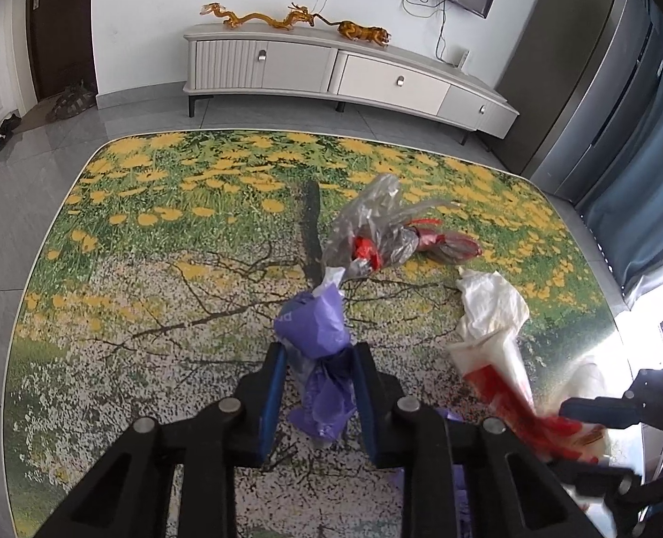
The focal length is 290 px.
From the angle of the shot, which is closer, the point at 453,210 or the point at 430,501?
the point at 430,501

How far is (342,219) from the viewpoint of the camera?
131 mm

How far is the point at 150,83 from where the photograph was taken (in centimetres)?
103.5

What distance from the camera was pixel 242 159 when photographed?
0.728 ft

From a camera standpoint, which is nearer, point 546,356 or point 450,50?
point 546,356

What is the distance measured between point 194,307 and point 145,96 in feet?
5.237

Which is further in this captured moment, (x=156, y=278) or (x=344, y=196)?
(x=344, y=196)

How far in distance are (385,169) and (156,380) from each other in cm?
24.8

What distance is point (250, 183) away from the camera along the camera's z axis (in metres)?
0.206

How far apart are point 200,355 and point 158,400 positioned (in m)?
0.033

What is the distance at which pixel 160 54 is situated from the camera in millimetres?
922

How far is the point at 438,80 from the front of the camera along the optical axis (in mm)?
1116

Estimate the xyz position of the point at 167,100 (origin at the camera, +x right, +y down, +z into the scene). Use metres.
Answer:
(-0.821, -0.867, 1.102)

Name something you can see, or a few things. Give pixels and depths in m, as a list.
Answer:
- flowery table (136, 288): 0.137 m
- crumpled purple bag (319, 335): 0.111 m

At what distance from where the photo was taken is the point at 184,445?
5.9 centimetres

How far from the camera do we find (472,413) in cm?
14.0

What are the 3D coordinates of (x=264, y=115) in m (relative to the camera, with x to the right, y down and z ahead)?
(-0.293, -0.694, 1.140)

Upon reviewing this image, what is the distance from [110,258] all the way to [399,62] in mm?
1360
